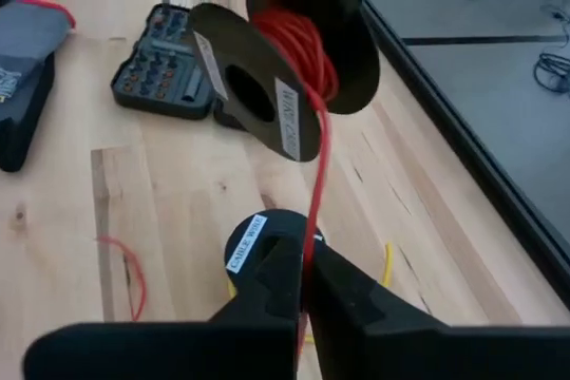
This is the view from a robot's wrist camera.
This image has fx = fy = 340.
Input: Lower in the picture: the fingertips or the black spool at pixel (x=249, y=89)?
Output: the fingertips
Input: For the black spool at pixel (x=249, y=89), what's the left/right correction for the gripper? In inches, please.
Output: 0.8 left
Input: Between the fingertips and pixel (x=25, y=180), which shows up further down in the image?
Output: the fingertips
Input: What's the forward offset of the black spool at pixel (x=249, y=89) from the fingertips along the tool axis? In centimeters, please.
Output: 4.5
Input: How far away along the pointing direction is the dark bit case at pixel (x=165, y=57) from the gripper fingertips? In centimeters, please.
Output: 27.5
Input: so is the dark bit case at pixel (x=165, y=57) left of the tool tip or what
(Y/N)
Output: Y
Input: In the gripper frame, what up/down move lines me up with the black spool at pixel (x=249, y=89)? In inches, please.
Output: 1.8 up
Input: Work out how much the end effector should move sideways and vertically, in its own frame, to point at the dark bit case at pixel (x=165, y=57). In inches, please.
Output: 4.7 left, then 2.4 up
